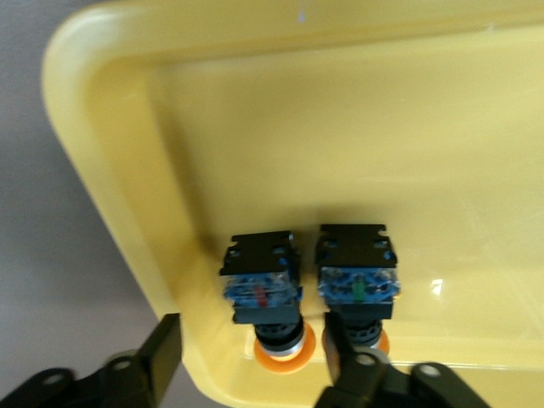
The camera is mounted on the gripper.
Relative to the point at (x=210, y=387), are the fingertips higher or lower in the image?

The fingertips are higher in the image.

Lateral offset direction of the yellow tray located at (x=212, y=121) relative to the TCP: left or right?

Left for the yellow tray located at (x=212, y=121).

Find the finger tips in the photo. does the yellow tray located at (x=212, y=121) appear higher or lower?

The yellow tray located at (x=212, y=121) is higher in the photo.

